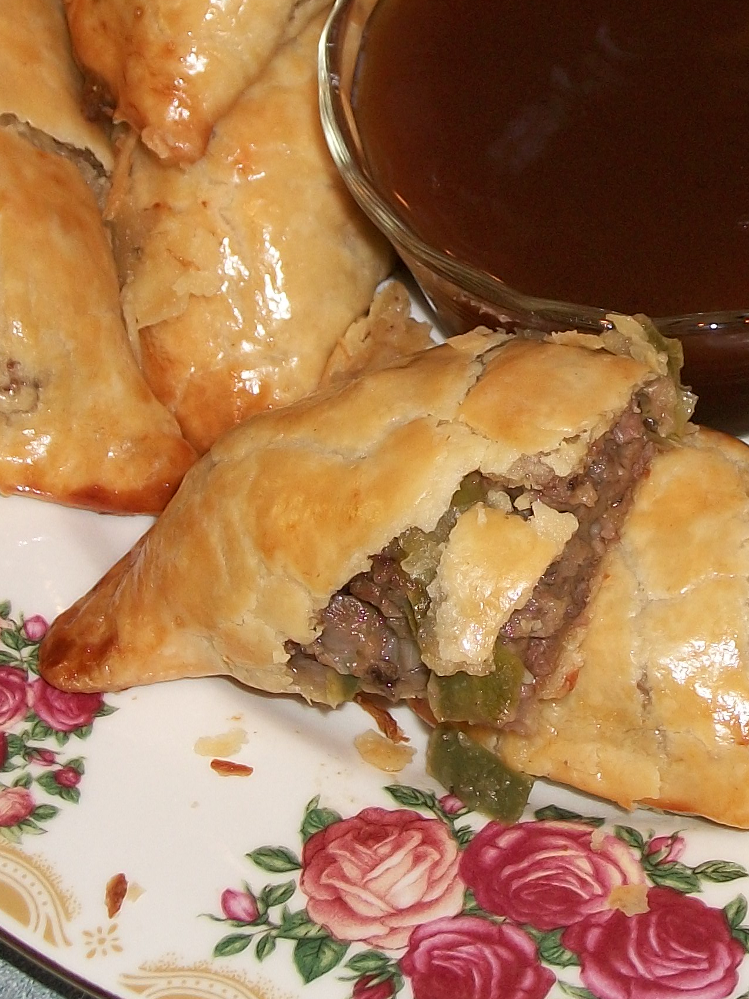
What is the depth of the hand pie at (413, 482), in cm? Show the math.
Edge pixels: (45, 674), (674, 341)
Real size ≈ 9.0 cm
Size in the image = √((674 - 45)² + (674 - 341)²) = 712 px
Focal length ≈ 3860 px
Distance from the camera = focal length × real size / size in the image = 3860 × 9.0 / 712 = 48.8 cm
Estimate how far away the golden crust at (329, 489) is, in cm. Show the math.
Edge pixels: (41, 668), (693, 408)
Real size ≈ 8.9 cm
Size in the image = √((693 - 41)² + (668 - 408)²) = 702 px
Distance from the camera = focal length × real size / size in the image = 3860 × 8.9 / 702 = 48.9 cm
